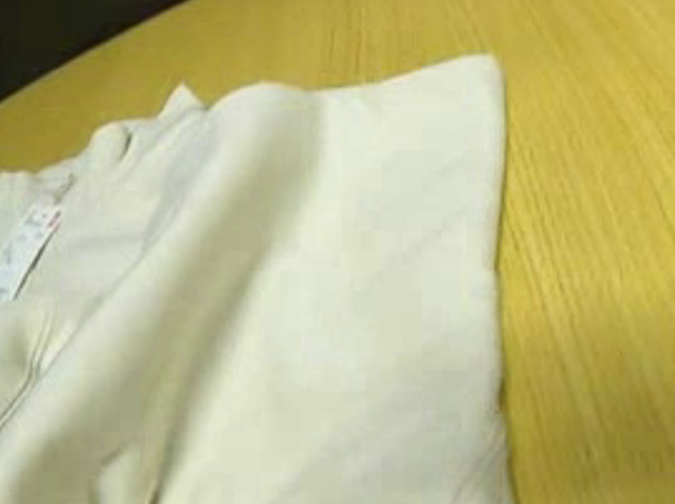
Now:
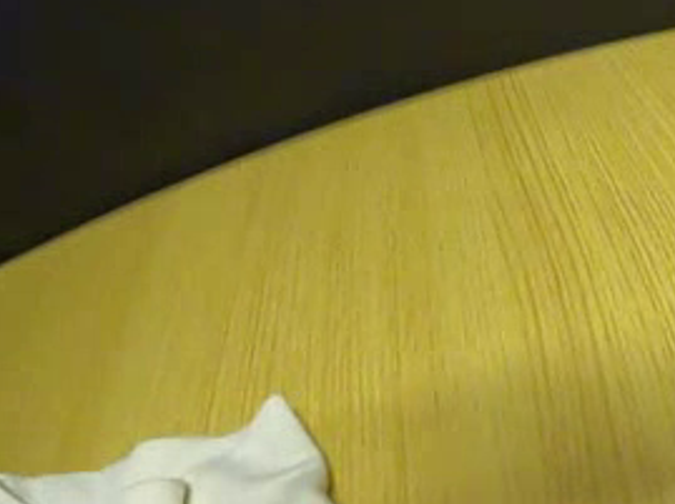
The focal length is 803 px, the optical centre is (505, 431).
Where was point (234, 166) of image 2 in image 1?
[176, 11]
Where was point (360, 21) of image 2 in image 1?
out of view
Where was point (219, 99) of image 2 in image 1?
out of view
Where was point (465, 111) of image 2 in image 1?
out of view
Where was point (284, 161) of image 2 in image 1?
[208, 3]
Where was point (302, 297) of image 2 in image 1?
[210, 60]
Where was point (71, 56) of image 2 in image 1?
out of view
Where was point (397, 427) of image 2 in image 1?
hidden
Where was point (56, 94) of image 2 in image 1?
out of view
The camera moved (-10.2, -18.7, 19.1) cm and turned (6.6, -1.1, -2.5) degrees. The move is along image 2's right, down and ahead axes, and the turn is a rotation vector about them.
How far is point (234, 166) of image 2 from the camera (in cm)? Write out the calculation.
Match in image 1: (176, 11)
Lens distortion: too large to triangulate
Depth ≈ 45.6 cm
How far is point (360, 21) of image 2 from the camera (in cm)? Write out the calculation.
Match in image 1: out of view, so can't triangulate
Depth ≈ 38.2 cm
